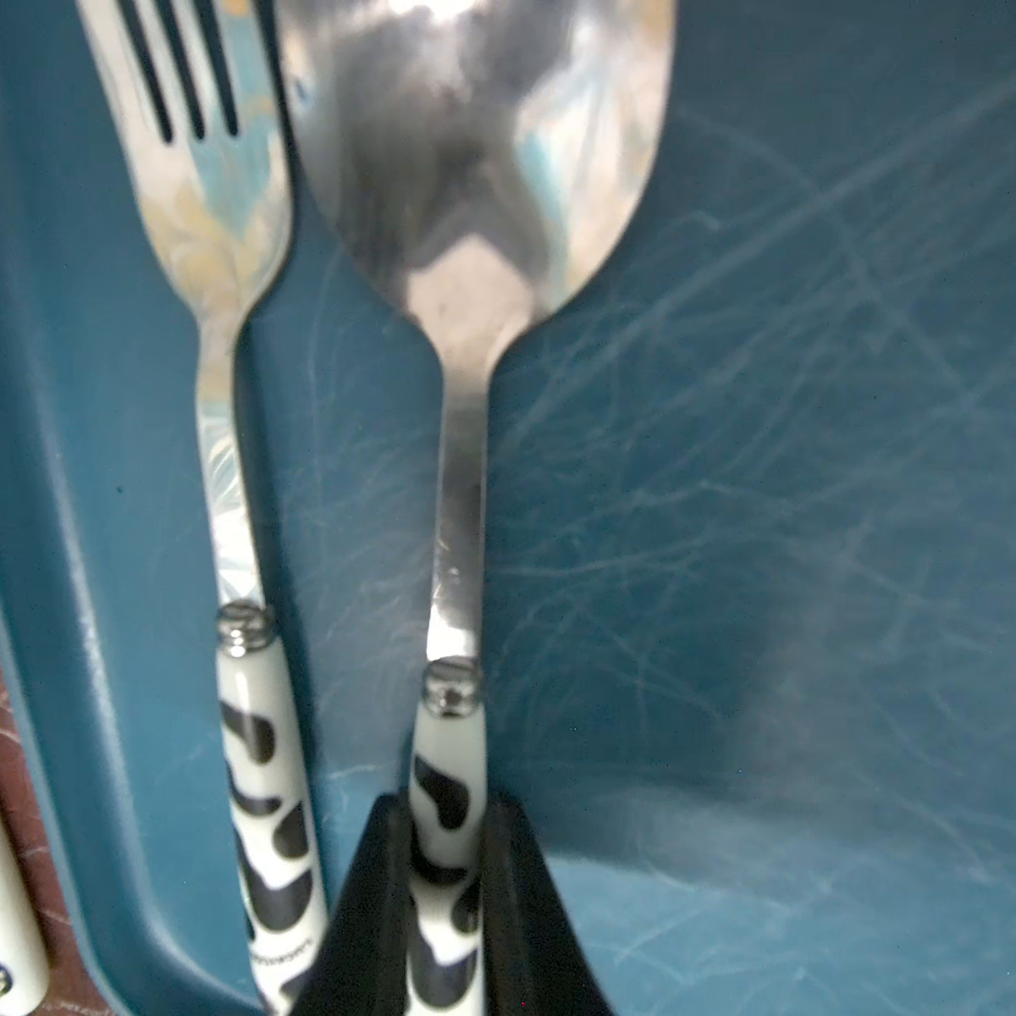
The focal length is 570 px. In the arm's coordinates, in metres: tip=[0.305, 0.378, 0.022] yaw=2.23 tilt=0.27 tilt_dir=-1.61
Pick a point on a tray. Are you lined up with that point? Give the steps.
Tray: at (882, 637)
Going straight down, the gripper lands at: (462, 809)
Gap right in the image ~ 0.056 m
Gap up in the image ~ 0.039 m
Image right, in the arm's axes = (cos(yaw), sin(yaw)) = (cos(2.23), sin(2.23)) = (-0.612, 0.790)
Image up, in the arm's axes = (-sin(yaw), cos(yaw)) = (-0.790, -0.612)
Move = gap right * image right + gap up * image up = 0.056 * (-0.612, 0.790) + 0.039 * (-0.790, -0.612) = (-0.065, 0.020) m
Goal = tip + move = (0.305, 0.378) + (-0.065, 0.020) = (0.240, 0.398) m
Distance to move = sqrt((-0.065)**2 + 0.020**2) = 0.068 m
Lined up (within 0.02 m)? 0.068 >= 0.02, so no
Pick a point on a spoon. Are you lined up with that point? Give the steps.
Spoon: at (476, 114)
Going straight down, the gripper lands at: (462, 809)
Gap right in the image ~ 0.004 m
Gap up in the image ~ 0.095 m
Image right, in the arm's axes = (cos(yaw), sin(yaw)) = (cos(2.23), sin(2.23)) = (-0.612, 0.790)
Image up, in the arm's axes = (-sin(yaw), cos(yaw)) = (-0.790, -0.612)
Move = gap right * image right + gap up * image up = 0.004 * (-0.612, 0.790) + 0.095 * (-0.790, -0.612) = (-0.077, -0.055) m
Goal = tip + move = (0.305, 0.378) + (-0.077, -0.055) = (0.228, 0.323) m
Distance to move = sqrt((-0.077)**2 + (-0.055)**2) = 0.095 m
Lined up (within 0.02 m)? 0.095 >= 0.02, so no
